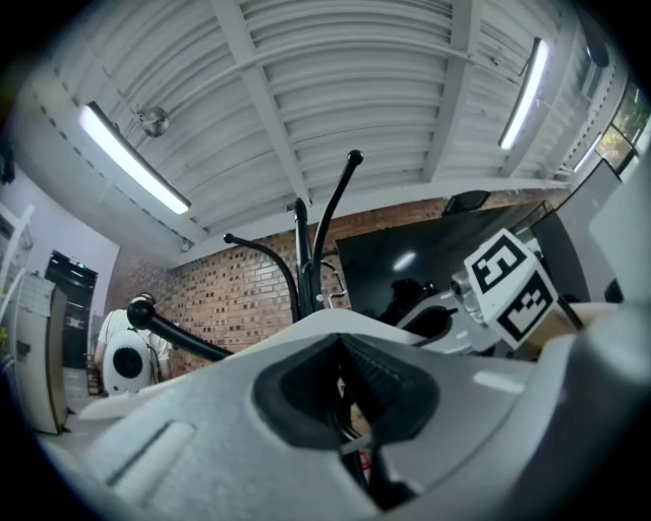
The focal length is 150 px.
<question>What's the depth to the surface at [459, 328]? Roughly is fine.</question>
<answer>The distance between the lens and the surface at [459, 328] is 13cm.</answer>
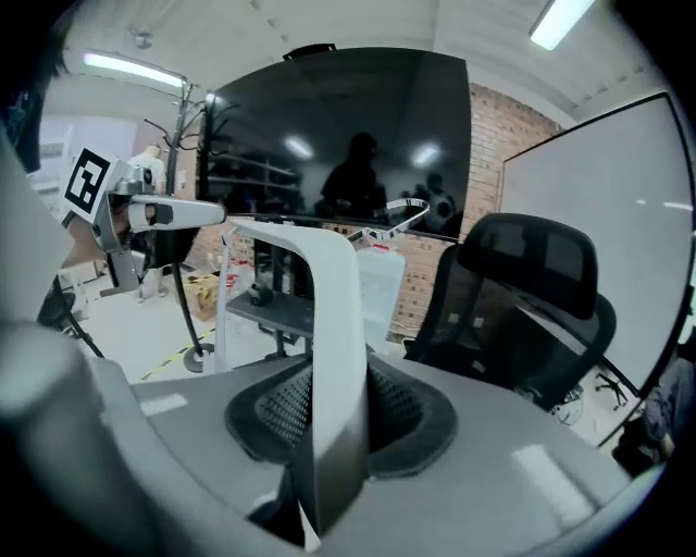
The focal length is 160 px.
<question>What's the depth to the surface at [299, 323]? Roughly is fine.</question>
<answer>The distance between the lens and the surface at [299, 323] is 55cm.</answer>
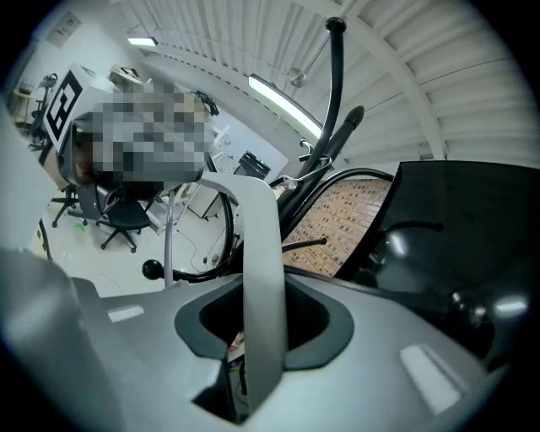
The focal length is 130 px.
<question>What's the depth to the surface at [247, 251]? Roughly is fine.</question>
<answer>The distance between the lens and the surface at [247, 251] is 9cm.</answer>
